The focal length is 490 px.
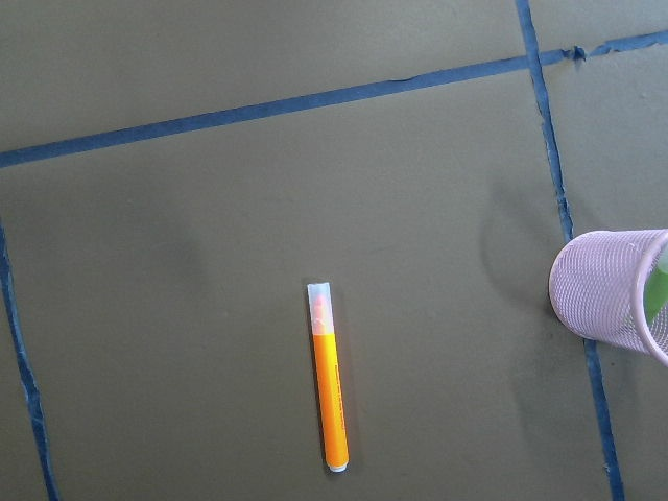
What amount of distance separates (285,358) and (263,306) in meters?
0.041

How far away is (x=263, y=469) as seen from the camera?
346 mm

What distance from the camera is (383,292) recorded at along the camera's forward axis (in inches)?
13.92

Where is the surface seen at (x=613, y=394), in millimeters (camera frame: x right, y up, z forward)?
(211, -107, 366)

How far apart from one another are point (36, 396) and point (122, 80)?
0.745 feet

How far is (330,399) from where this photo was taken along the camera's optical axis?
341 millimetres

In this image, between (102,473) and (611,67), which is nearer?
(102,473)

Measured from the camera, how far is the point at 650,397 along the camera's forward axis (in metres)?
0.369

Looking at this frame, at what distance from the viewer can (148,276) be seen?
0.341 metres

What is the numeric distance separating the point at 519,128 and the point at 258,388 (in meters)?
0.270

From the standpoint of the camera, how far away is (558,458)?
362 mm

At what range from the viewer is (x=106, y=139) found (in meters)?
0.339

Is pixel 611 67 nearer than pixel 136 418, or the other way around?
pixel 136 418

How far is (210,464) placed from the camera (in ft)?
1.126

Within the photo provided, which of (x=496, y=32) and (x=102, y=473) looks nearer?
(x=102, y=473)

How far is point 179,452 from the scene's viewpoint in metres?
0.342

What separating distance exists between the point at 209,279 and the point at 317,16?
0.671ft

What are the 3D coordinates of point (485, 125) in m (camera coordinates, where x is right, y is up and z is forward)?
(0.112, 0.094, 0.359)

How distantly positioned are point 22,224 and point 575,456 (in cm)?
43.3

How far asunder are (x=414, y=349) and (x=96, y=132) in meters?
0.273

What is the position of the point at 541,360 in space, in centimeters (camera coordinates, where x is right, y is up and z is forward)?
(15.4, -8.0, 36.2)
